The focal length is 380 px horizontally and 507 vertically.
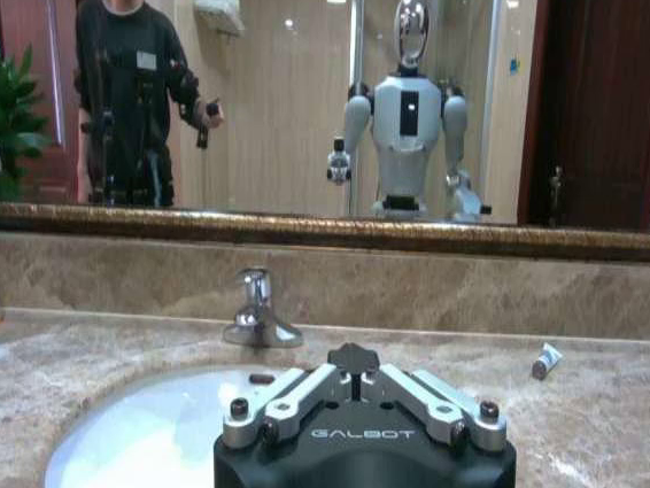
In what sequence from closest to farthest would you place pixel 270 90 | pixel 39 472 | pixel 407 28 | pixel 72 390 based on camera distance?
pixel 39 472
pixel 72 390
pixel 407 28
pixel 270 90

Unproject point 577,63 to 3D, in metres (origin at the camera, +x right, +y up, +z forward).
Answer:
(1.097, 0.588, 1.581)

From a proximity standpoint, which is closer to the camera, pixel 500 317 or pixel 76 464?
pixel 76 464

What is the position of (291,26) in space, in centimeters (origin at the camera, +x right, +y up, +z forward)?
(-24.0, 114.6, 260.6)

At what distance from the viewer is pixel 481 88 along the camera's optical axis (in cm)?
228.4

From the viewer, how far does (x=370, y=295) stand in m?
0.757

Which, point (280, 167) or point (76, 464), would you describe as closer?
point (76, 464)

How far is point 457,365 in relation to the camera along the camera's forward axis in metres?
0.657

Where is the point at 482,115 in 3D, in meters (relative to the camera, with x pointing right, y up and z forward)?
(0.962, 0.587, 2.235)

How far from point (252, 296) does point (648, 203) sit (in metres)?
1.307

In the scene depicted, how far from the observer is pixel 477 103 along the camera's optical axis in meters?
2.318

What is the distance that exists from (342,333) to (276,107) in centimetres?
210.4

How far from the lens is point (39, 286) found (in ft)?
2.553

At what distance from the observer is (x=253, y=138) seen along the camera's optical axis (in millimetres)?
2624

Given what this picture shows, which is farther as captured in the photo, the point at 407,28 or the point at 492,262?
the point at 407,28

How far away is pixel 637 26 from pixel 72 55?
2.260 metres

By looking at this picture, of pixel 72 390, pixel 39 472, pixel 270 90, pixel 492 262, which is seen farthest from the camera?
pixel 270 90

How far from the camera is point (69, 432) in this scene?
20.89 inches

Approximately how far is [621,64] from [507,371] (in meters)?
1.228

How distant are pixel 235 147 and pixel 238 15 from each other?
25.87 inches

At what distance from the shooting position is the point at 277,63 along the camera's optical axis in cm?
261.6

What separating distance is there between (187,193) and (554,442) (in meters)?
1.814

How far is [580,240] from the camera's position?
72.1cm
